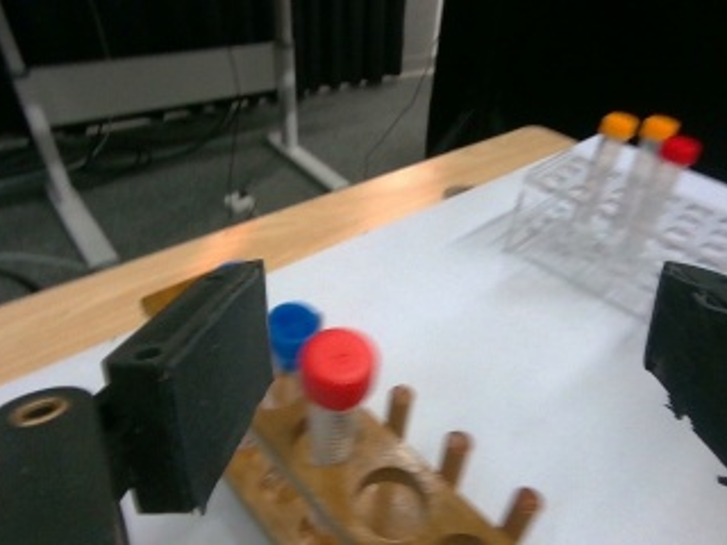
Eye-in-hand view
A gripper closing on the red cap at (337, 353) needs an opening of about 19 millimeters.
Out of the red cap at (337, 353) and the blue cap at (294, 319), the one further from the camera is the blue cap.
